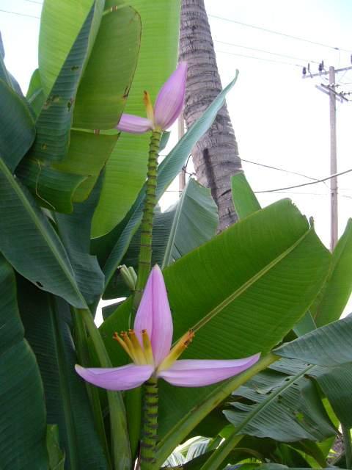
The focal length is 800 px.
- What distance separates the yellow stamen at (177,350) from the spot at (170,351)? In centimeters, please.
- 1.1 centimeters
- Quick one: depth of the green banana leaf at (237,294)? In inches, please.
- 52.1 inches
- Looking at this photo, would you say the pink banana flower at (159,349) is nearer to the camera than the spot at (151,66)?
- Yes
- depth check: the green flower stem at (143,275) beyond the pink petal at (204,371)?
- Yes
